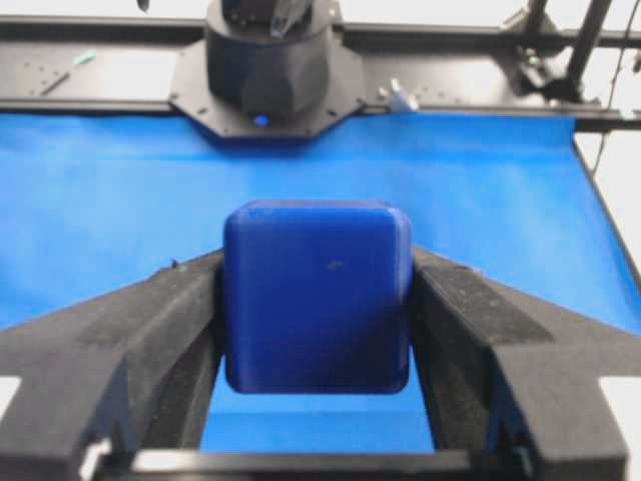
Q: camera to the point at (x=555, y=360) distance pls
[centimeters] Just the number.
A: 8.9
Q: I'm checking: the point at (x=596, y=134) further than 30 centimetres from the camera?
A: Yes
Q: I need to know which is nearer the camera, the point at (x=52, y=353) or the point at (x=19, y=202).
A: point at (x=52, y=353)
Q: Is the point at (x=566, y=292) out past 88 centimetres from the camera?
A: No
Q: Depth estimate for the point at (x=442, y=139), please. [centimeters] Just the number.
A: 62.6
Q: What's the distance to the point at (x=201, y=115) from the camera position, in centimeters? Just the number.
A: 60.6
Q: Length of the straight line joining the point at (x=555, y=360) and the point at (x=566, y=292), in centimeters? Just the number.
A: 45.6
